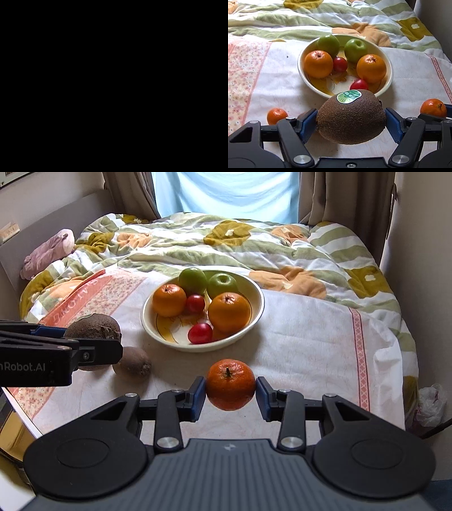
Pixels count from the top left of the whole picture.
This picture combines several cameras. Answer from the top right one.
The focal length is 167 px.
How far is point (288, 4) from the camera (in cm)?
89.4
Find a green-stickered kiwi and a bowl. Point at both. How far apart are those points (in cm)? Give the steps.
Green-stickered kiwi: at (351, 117), depth: about 12.1 cm
Bowl: at (389, 73), depth: about 34.6 cm
Offset across the image: about 8.8 cm
Depth offset = 34.6 - 12.1 = 22.5 cm
Distance = sqrt(offset across the image^2 + depth offset^2) = sqrt(8.8^2 + 22.5^2) = 24.2 cm
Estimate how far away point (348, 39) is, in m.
0.416
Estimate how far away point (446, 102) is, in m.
0.354
